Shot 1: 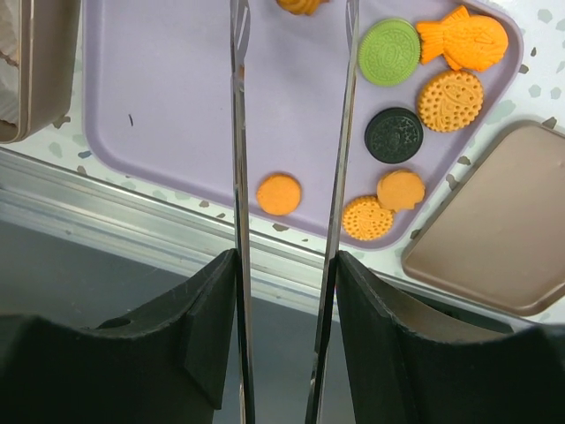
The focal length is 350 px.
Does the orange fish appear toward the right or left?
right
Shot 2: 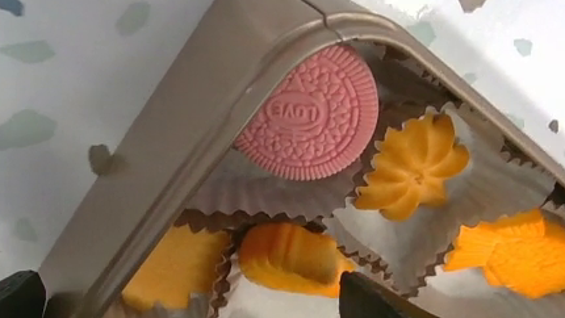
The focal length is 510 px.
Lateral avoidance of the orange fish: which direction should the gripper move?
left
